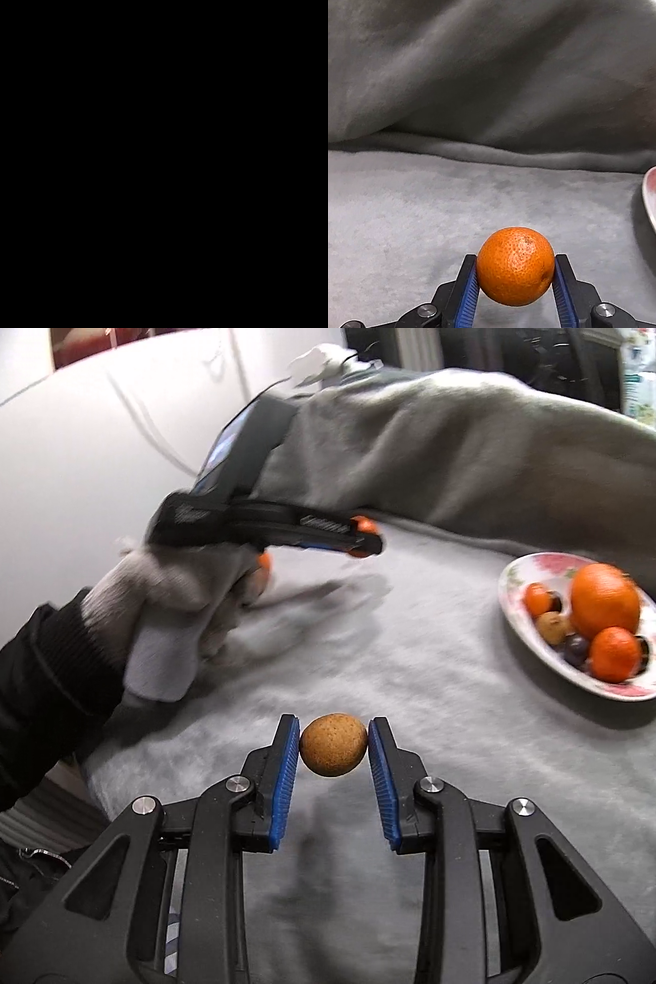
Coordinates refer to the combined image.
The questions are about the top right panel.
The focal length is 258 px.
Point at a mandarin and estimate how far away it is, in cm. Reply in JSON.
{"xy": [515, 265], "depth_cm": 9.8}
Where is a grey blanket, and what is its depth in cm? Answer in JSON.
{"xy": [395, 219], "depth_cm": 16.9}
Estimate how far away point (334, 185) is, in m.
0.17
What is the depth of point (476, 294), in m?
0.11
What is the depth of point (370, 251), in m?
0.15
